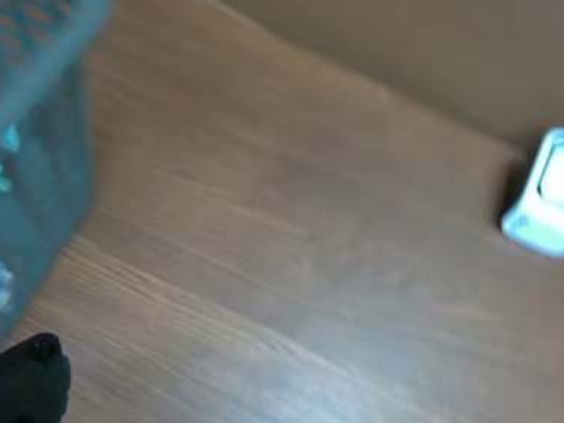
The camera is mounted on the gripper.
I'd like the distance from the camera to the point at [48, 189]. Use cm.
Roughly 37.8 cm.
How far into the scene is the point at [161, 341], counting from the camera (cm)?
Roughly 49.0 cm.
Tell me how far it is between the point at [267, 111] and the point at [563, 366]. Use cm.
Roughly 46.6 cm.
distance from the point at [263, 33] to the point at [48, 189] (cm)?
Roughly 41.3 cm.
